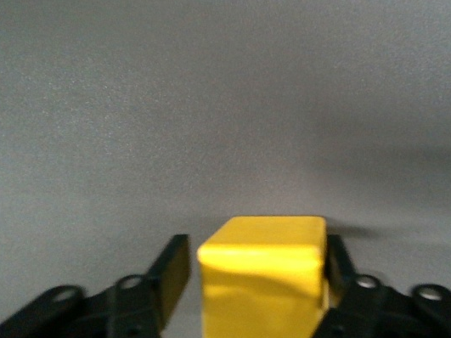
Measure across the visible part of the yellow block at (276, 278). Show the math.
Physical size ≈ 4.5 cm
Endpoints: (202, 278), (323, 278)
Apparent size = 323 - 202 = 121 px
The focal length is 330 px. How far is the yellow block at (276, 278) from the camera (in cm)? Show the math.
Distance from the camera = focal length * physical size / apparent size = 330 * 4.5 / 121 = 12.3 cm
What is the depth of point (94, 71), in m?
0.17
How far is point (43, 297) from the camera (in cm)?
10.3
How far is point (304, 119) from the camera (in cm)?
17.1
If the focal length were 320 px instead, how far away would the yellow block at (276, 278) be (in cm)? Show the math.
Distance from the camera = focal length * physical size / apparent size = 320 * 4.5 / 121 = 11.9 cm
